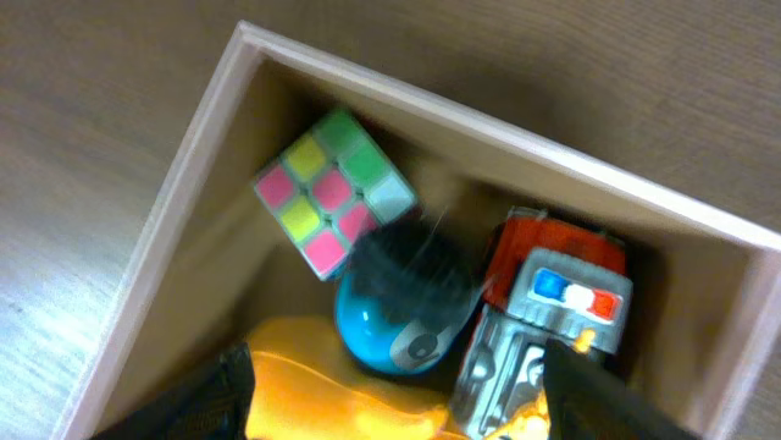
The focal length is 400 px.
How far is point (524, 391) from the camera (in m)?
0.161
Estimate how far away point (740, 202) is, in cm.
21.0
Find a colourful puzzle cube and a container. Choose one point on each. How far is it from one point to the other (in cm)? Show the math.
Colourful puzzle cube: pixel (332, 188), depth: about 19.0 cm
Container: pixel (286, 81), depth: about 17.8 cm
Gap across the image: about 5.1 cm
Depth gap = 19.0 - 17.8 = 1.2 cm
Straight-line distance = sqrt(gap across the image^2 + depth gap^2) = sqrt(5.1^2 + 1.2^2) = 5.2 cm
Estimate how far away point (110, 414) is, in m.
0.160
